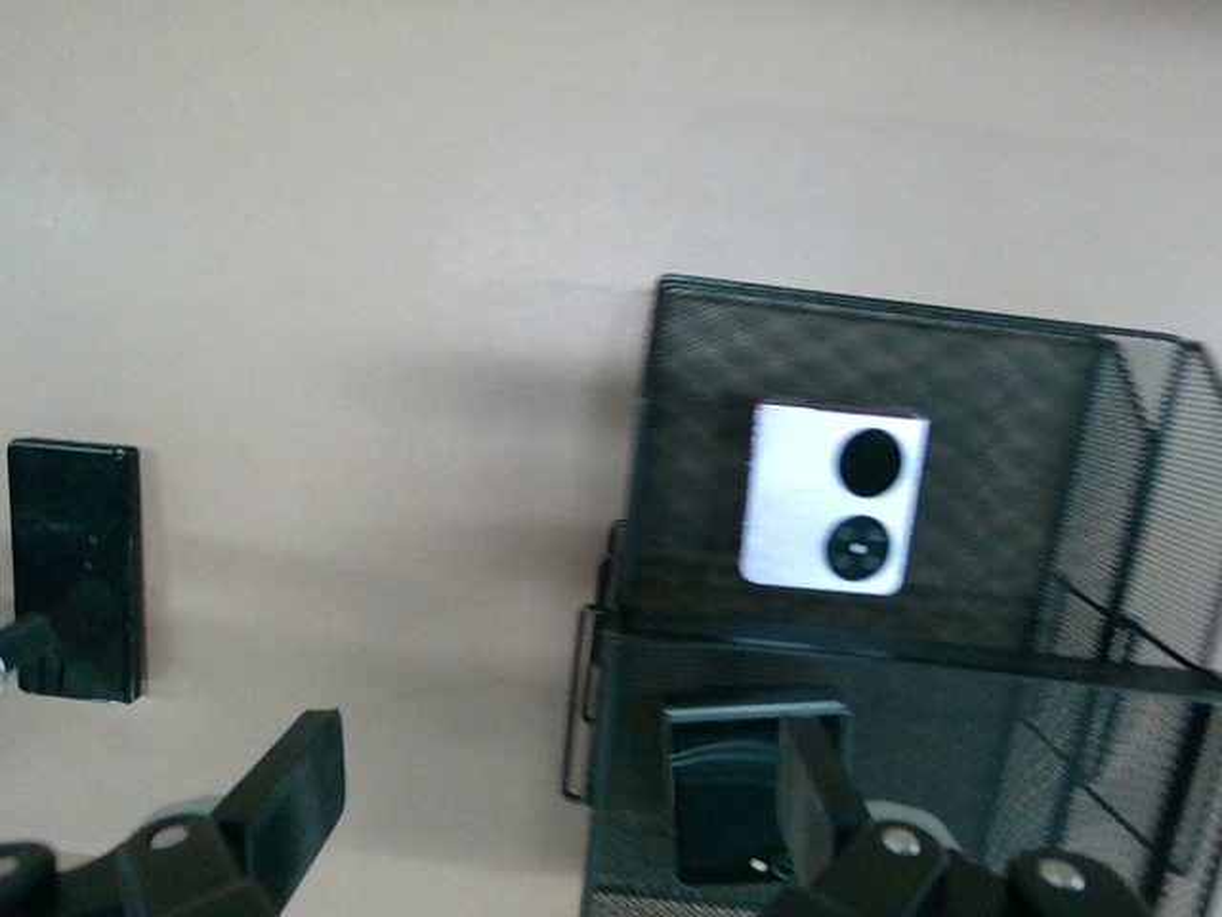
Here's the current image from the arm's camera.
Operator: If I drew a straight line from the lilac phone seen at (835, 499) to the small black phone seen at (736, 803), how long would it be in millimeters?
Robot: approximately 137 mm
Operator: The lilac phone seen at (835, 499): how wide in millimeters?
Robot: approximately 77 mm
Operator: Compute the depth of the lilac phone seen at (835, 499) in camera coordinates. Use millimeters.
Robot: approximately 334 mm
